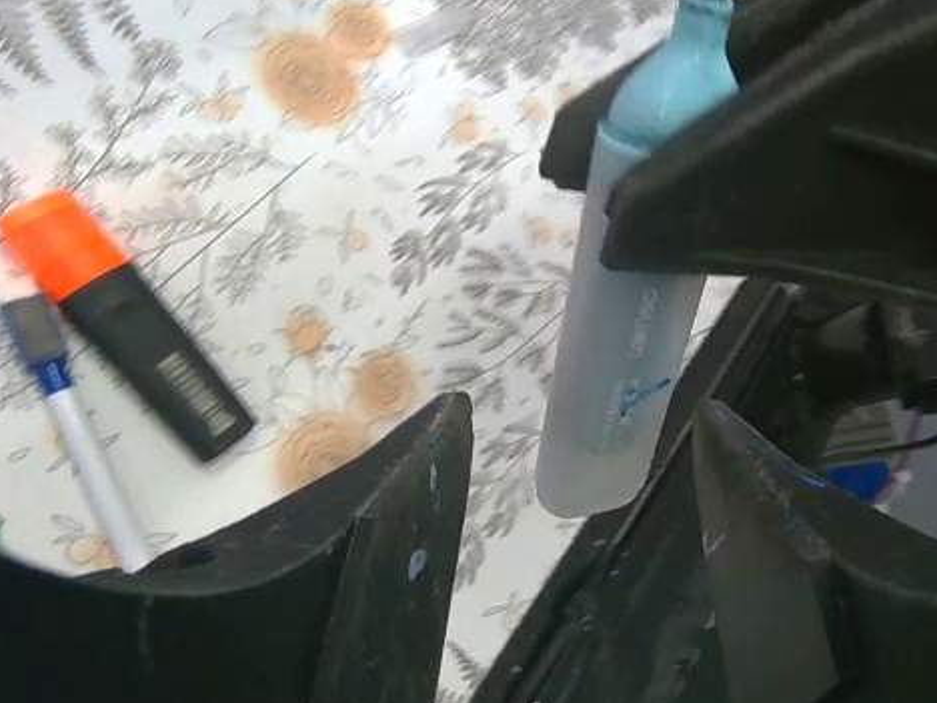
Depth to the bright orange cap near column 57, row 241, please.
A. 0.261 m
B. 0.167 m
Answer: A.
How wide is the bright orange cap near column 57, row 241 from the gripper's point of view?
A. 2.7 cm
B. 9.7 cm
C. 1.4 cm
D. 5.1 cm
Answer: A.
